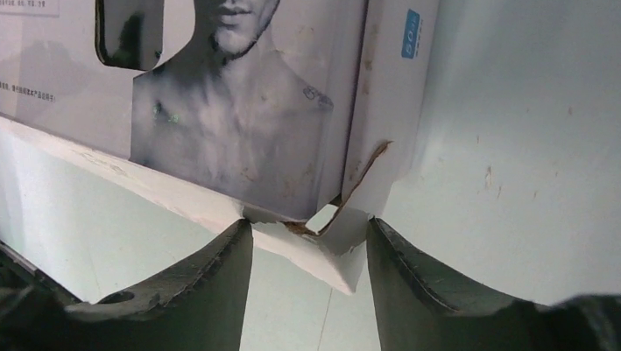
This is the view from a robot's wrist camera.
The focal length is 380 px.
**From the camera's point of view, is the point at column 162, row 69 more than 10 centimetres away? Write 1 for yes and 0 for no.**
1

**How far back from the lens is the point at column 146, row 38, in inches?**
5.2

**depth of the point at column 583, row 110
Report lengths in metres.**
0.136

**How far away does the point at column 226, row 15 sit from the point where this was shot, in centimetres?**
11.3

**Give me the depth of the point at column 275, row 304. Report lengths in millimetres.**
241

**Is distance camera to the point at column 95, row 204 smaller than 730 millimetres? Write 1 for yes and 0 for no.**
1

